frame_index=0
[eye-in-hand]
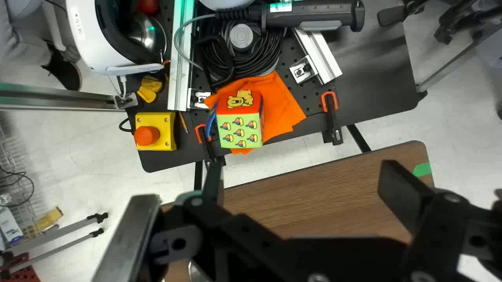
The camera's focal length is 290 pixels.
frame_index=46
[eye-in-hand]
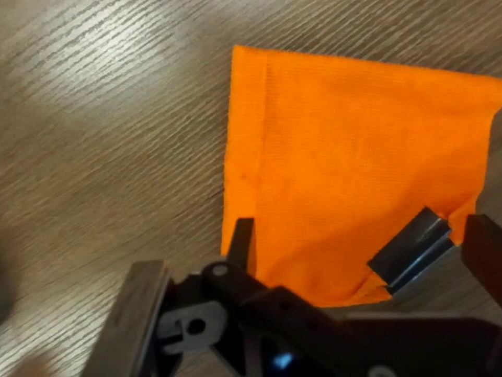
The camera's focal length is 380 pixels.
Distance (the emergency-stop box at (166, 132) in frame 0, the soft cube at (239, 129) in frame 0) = 16.4 cm
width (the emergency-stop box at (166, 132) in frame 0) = 7.7 cm
